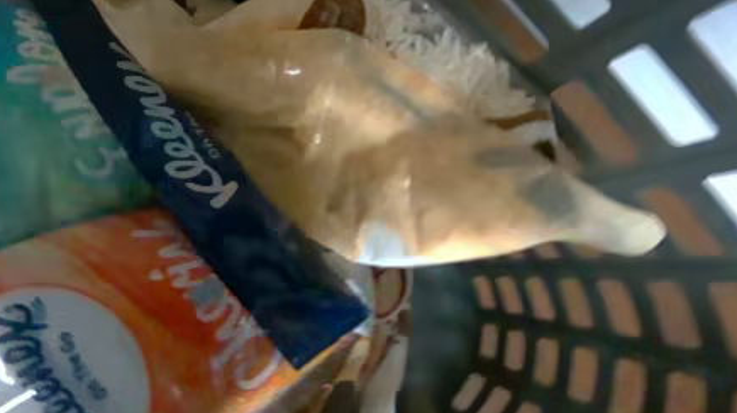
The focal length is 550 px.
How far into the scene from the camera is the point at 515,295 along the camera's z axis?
9.77 inches

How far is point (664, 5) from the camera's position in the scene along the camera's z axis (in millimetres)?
109

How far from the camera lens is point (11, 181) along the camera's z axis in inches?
4.12

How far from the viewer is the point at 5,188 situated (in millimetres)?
104

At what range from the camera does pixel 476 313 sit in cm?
27.8
